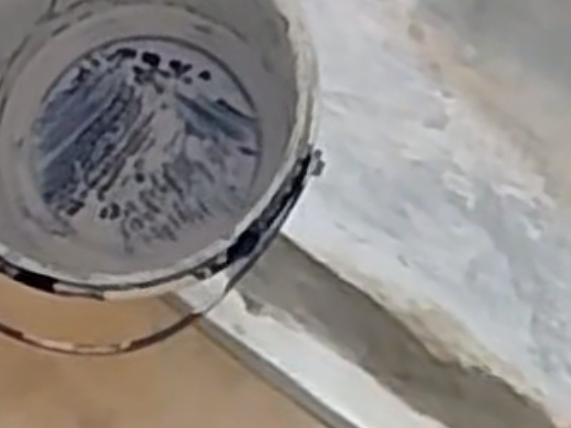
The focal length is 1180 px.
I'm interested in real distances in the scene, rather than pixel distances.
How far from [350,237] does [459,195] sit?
0.228 m

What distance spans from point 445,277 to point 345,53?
0.243m

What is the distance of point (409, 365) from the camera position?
1.150 metres

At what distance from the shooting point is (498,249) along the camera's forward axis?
2.622ft

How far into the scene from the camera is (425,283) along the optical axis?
0.949 metres

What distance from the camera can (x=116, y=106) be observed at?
2.062 ft

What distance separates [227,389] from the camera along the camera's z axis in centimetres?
161.5

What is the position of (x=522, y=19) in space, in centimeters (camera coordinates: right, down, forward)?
(11.6, -9.5, 57.0)

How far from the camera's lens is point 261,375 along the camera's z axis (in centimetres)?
160.8

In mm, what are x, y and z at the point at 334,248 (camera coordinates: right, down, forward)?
(43, 29, 1033)

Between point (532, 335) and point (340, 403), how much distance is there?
2.015ft

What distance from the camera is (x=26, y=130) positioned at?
62.9 centimetres

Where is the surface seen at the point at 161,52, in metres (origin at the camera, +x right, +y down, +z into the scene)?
(-0.065, -0.086, 0.630)

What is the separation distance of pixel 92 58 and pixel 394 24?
0.166 metres

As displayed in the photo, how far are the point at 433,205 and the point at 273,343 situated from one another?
688 mm

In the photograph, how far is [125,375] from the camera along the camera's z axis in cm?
165.0

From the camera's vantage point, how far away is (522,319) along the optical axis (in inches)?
34.25

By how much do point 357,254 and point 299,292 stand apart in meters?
0.241
